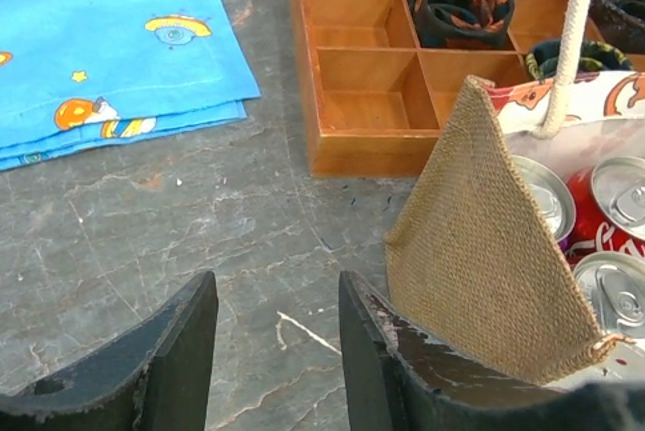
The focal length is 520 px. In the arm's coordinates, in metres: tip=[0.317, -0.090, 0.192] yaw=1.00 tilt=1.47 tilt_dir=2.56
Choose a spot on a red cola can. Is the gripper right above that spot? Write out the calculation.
Red cola can: pixel (636, 211)
Going straight down, the gripper lands at: (250, 422)
Offset right in the image: about 0.185 m
Offset up in the image: about 0.075 m
Image right, in the arm's axes = (cos(yaw), sin(yaw)) = (cos(1.00), sin(1.00)) = (0.540, 0.841)
Image up, in the arm's axes = (-sin(yaw), cos(yaw)) = (-0.841, 0.540)
Move = offset right * image right + offset up * image up = 0.185 * (0.540, 0.841) + 0.075 * (-0.841, 0.540) = (0.037, 0.196) m
Goal = tip + move = (0.317, -0.090) + (0.037, 0.196) = (0.354, 0.106) m
Distance to move = sqrt(0.037^2 + 0.196^2) = 0.199 m
Lined up (within 0.02 m)? 0.199 >= 0.02, so no
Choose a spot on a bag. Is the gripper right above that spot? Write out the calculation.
Bag: pixel (479, 270)
Going straight down, the gripper lands at: (250, 422)
Offset right in the image: about 0.102 m
Offset up in the image: about 0.047 m
Image right, in the arm's axes = (cos(yaw), sin(yaw)) = (cos(1.00), sin(1.00)) = (0.540, 0.841)
Image up, in the arm's axes = (-sin(yaw), cos(yaw)) = (-0.841, 0.540)
Move = offset right * image right + offset up * image up = 0.102 * (0.540, 0.841) + 0.047 * (-0.841, 0.540) = (0.016, 0.111) m
Goal = tip + move = (0.317, -0.090) + (0.016, 0.111) = (0.333, 0.021) m
Distance to move = sqrt(0.016^2 + 0.111^2) = 0.112 m
Lined up (within 0.02 m)? 0.112 >= 0.02, so no
